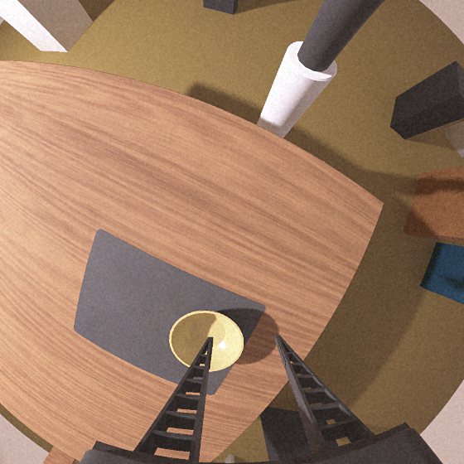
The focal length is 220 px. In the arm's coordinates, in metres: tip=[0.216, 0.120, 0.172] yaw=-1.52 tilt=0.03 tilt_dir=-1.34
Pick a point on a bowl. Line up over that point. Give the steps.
Bowl: at (198, 331)
Spot straight below the gripper: (234, 282)
Error right in the image: about -0.054 m
Error up in the image: about -0.078 m
Image right, in the arm's axes = (cos(yaw), sin(yaw)) = (cos(-1.52), sin(-1.52)) = (0.051, -0.999)
Image up, in the arm's axes = (-sin(yaw), cos(yaw)) = (0.999, 0.051)
Move = error right * image right + error up * image up = -0.054 * (0.051, -0.999) + (-0.078) * (0.999, 0.051) = (-0.081, 0.050) m
Target = tip + move = (0.216, 0.120) + (-0.081, 0.050) = (0.135, 0.170) m
Length of the move = sqrt((-0.081)^2 + 0.050^2) = 0.095 m
Lined up already (within 0.02 m)? 0.095 >= 0.02, so no
